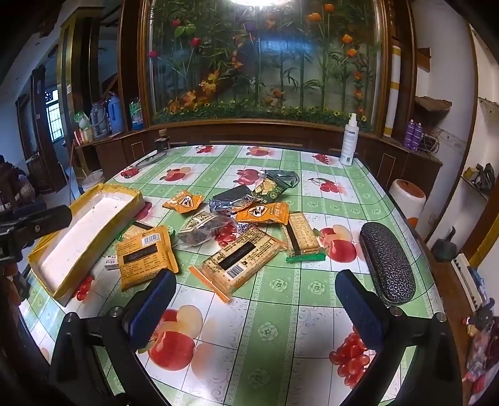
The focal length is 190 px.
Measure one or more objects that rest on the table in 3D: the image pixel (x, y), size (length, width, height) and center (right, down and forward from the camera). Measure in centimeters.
- cracker package: [227, 270]; [12.1, 6.1, 2.2]; [-1.3, 8.0, 25.1] cm
- clear plastic snack bag: [203, 226]; [9.9, 3.7, 4.0]; [-7.0, 4.5, 28.8] cm

